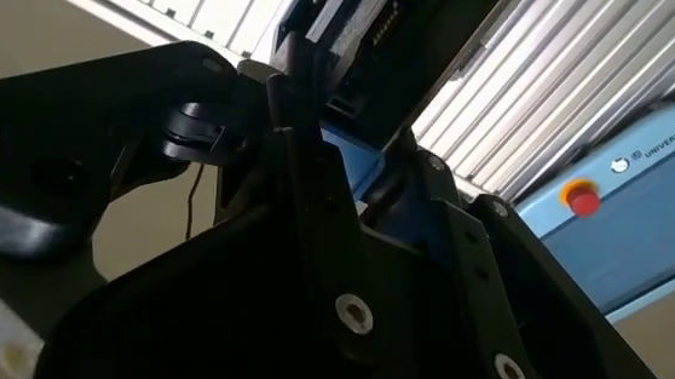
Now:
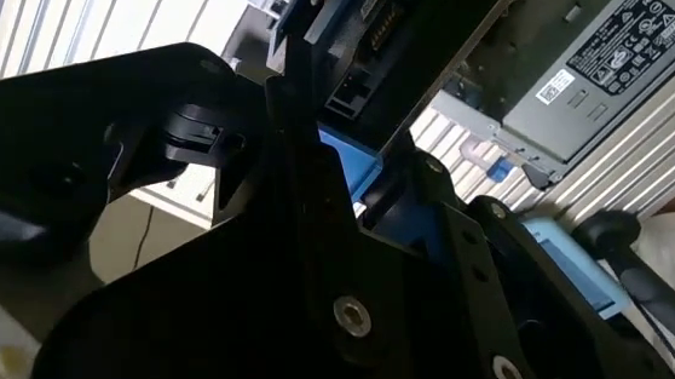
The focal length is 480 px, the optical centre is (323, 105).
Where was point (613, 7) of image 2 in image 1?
out of view
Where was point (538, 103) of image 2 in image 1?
out of view
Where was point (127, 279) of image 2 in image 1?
on the gripper
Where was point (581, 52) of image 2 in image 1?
out of view
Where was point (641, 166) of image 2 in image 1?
out of view
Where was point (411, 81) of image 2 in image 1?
moved
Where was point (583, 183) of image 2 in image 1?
out of view
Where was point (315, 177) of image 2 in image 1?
on the gripper
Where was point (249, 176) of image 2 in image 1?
on the gripper
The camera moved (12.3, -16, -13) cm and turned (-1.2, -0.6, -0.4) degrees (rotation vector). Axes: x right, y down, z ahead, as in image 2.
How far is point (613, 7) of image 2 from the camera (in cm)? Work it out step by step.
Same point in image 1: out of view, so can't triangulate
Depth ~ 30.1 cm
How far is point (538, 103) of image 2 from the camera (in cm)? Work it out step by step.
Same point in image 1: out of view, so can't triangulate
Depth ~ 33.5 cm
